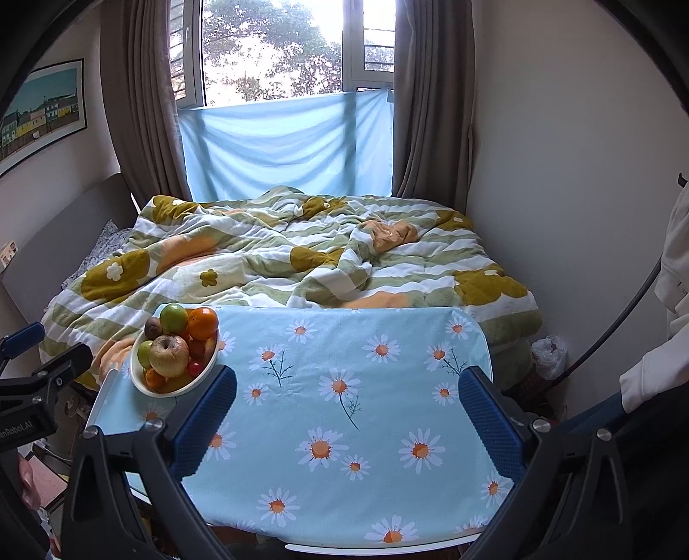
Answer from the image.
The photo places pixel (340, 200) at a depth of 51.2 inches.
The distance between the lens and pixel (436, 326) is 18.5 inches.
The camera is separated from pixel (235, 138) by 51.3 inches.
